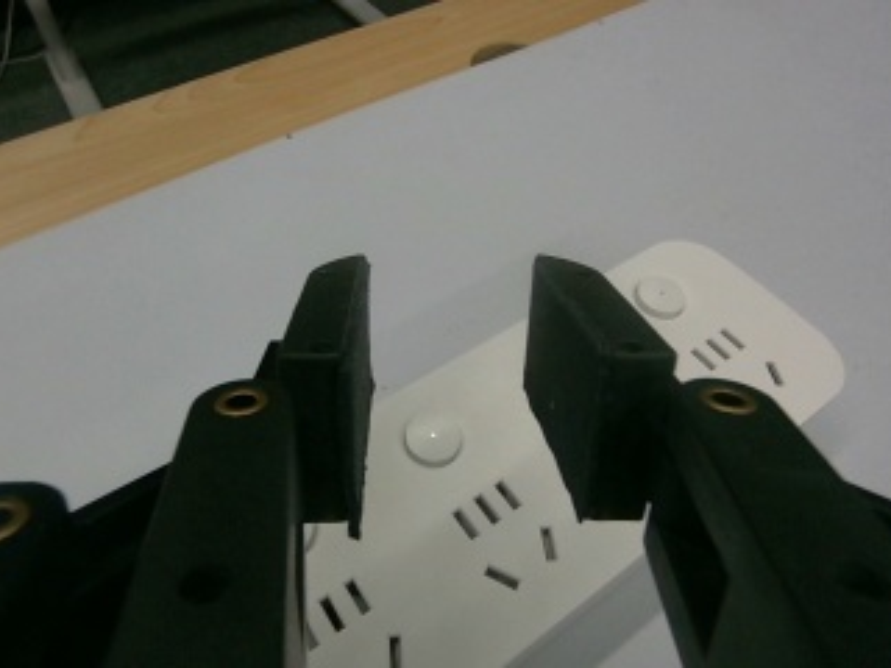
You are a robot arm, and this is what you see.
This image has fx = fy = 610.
grip width for the round button seen at 432,430: 0.5 inches.
